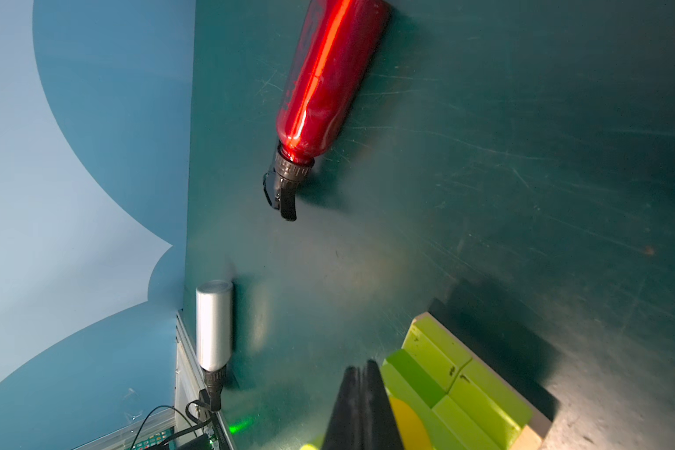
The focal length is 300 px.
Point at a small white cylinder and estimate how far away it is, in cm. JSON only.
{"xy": [215, 292], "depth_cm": 39.6}
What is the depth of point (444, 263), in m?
0.173
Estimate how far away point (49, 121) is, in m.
0.465
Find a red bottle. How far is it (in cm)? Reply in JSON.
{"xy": [346, 18], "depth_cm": 17.1}
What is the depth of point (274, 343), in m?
0.340
